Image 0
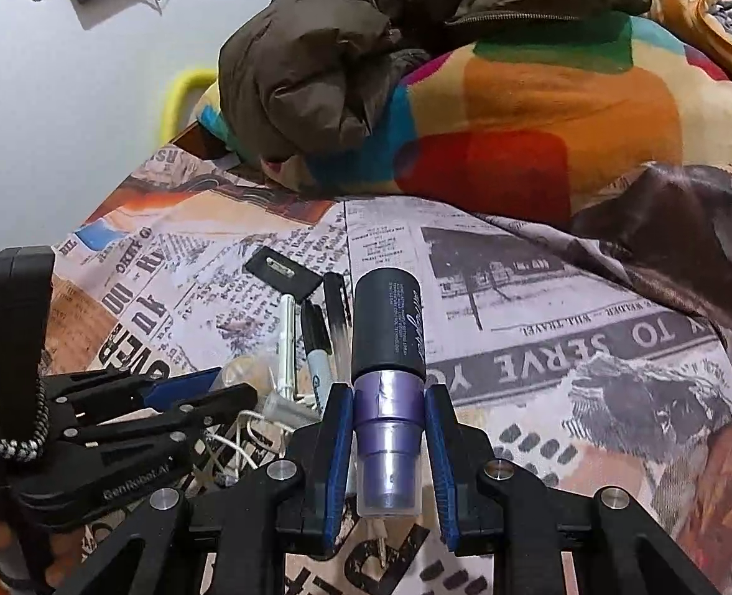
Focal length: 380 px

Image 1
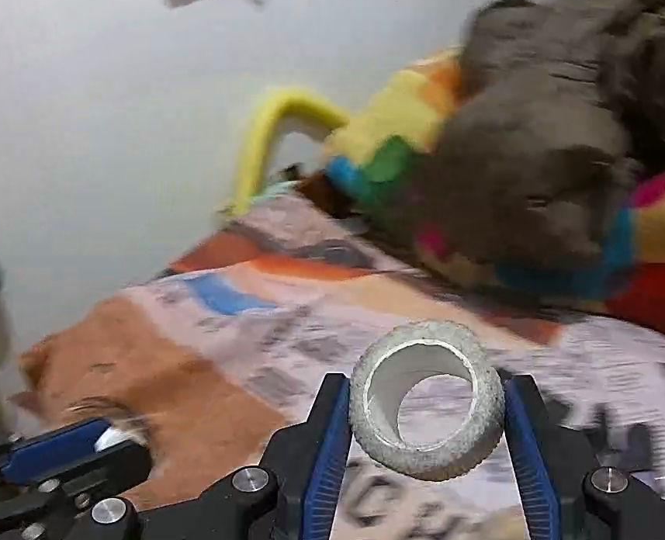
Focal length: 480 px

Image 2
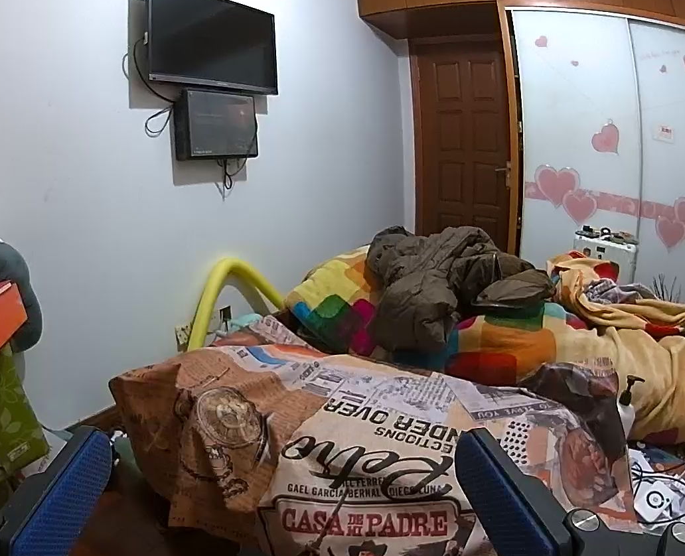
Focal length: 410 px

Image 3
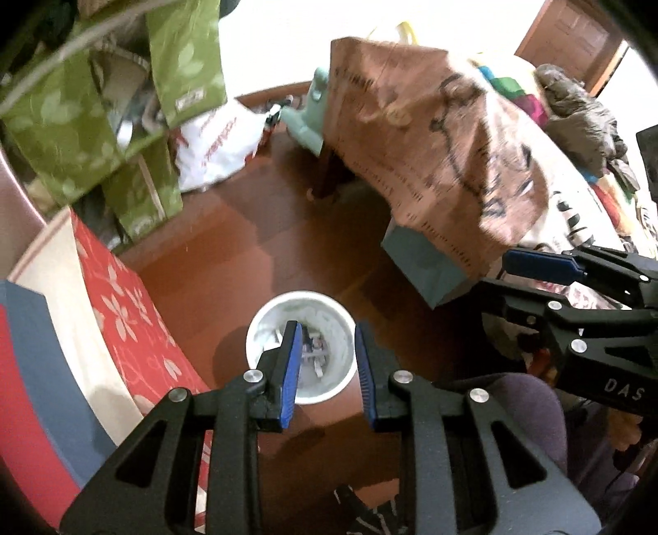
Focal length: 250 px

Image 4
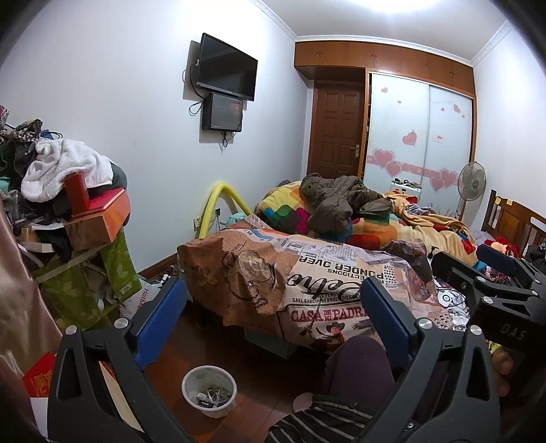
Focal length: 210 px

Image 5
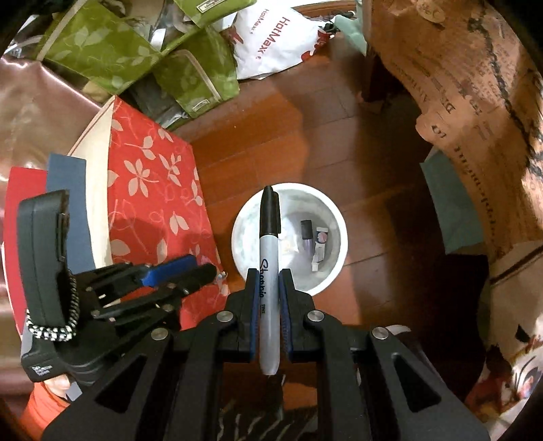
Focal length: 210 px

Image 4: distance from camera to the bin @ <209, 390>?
60 cm
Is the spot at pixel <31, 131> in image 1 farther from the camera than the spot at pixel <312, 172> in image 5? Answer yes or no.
yes
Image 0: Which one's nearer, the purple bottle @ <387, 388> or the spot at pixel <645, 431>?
the purple bottle @ <387, 388>
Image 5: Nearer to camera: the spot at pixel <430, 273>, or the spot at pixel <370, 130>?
the spot at pixel <430, 273>
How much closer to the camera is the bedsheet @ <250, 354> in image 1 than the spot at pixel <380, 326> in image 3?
15 cm
